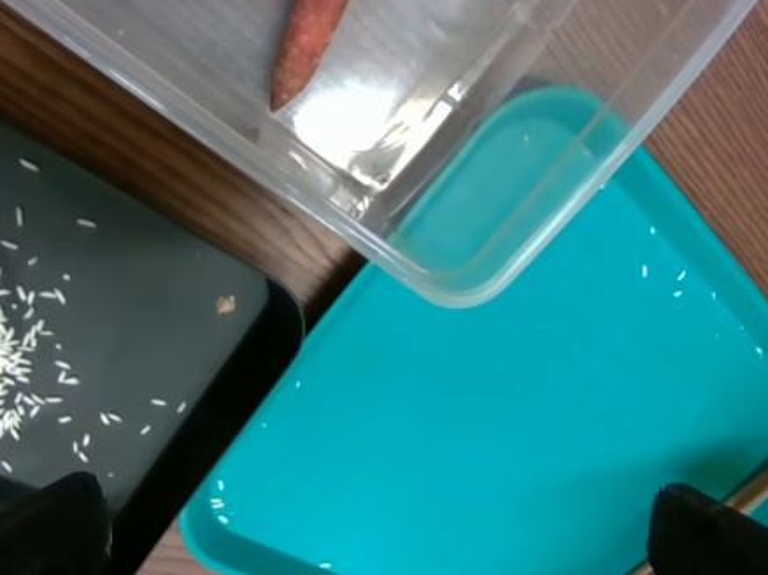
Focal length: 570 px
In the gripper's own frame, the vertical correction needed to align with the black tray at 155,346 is 5.7 centimeters down.
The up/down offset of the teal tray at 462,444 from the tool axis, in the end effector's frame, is 14.7 centimeters down.
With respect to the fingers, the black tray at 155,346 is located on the left.
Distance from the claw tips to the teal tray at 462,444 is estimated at 24.5 centimeters.
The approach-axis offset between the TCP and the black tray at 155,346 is 15.0 centimeters.
